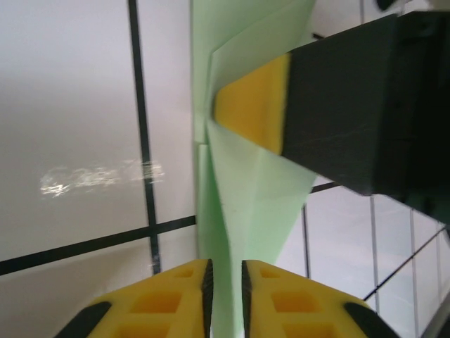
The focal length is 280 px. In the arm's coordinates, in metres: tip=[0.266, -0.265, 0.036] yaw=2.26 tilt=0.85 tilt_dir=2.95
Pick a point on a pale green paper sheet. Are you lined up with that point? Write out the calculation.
Pale green paper sheet: at (252, 191)
Going straight down, the gripper lands at: (180, 254)
Offset right in the image ≈ 0.042 m
Offset up in the image ≈ 0.025 m
Image right, in the arm's axes = (cos(yaw), sin(yaw)) = (cos(2.26), sin(2.26)) = (-0.636, 0.772)
Image up, in the arm's axes = (-sin(yaw), cos(yaw)) = (-0.772, -0.636)
Move = offset right × image right + offset up × image up = 0.042 × (-0.636, 0.772) + 0.025 × (-0.772, -0.636) = (-0.046, 0.017) m
Target = tip + move = (0.266, -0.265) + (-0.046, 0.017) = (0.220, -0.248) m
Length of the move = √((-0.046)² + 0.017²) = 0.049 m
Lined up (within 0.02 m)? 0.049 ≥ 0.02, so no
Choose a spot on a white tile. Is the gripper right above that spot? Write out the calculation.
White tile: at (338, 213)
Going straight down, the gripper lands at: (180, 254)
Offset right in the image ≈ 0.131 m
Offset up in the image ≈ 0.008 m
Image right, in the arm's axes = (cos(yaw), sin(yaw)) = (cos(2.26), sin(2.26)) = (-0.636, 0.772)
Image up, in the arm's axes = (-sin(yaw), cos(yaw)) = (-0.772, -0.636)
Move = offset right × image right + offset up × image up = 0.131 × (-0.636, 0.772) + 0.008 × (-0.772, -0.636) = (-0.089, 0.096) m
Target = tip + move = (0.266, -0.265) + (-0.089, 0.096) = (0.177, -0.169) m
Length of the move = √((-0.089)² + 0.096²) = 0.131 m
Lined up (within 0.02 m)? 0.131 ≥ 0.02, so no
